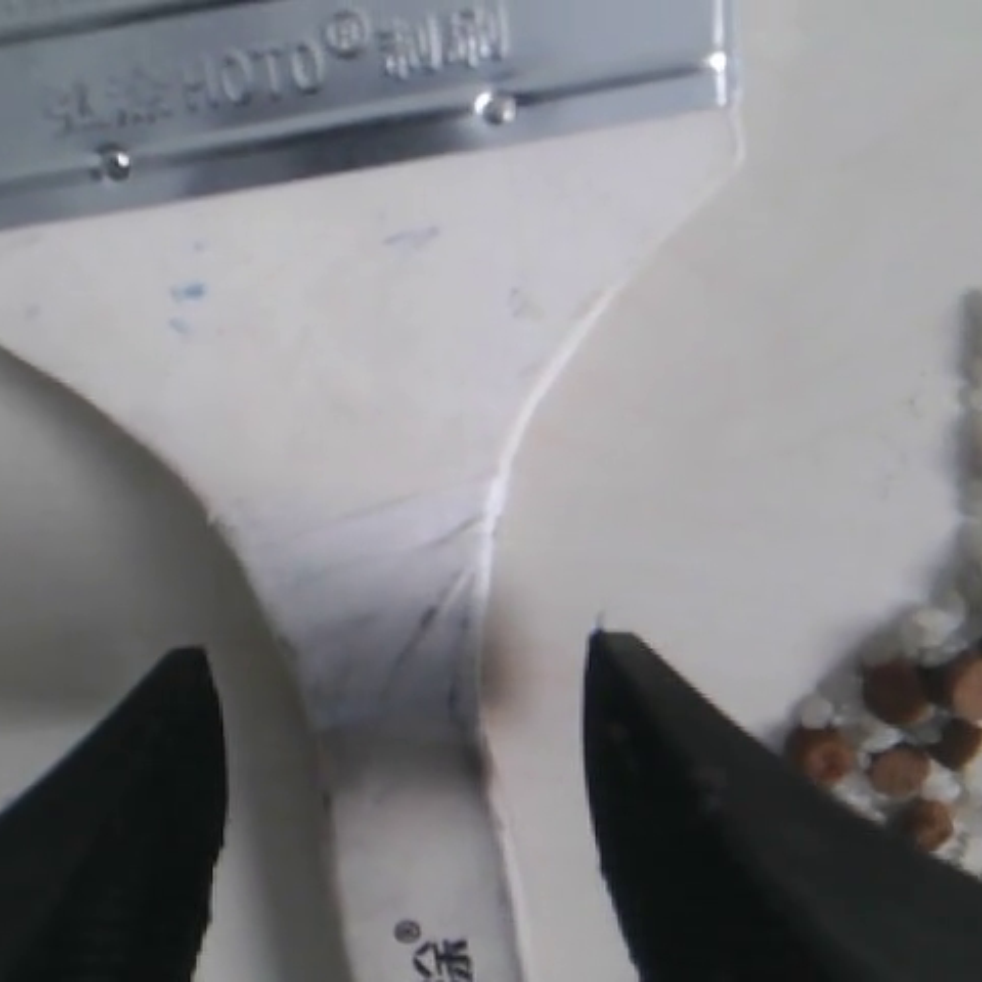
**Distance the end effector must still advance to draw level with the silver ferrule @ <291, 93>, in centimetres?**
1.0cm

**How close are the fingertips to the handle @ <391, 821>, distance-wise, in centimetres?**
1.6cm

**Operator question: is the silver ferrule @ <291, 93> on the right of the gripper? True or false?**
False

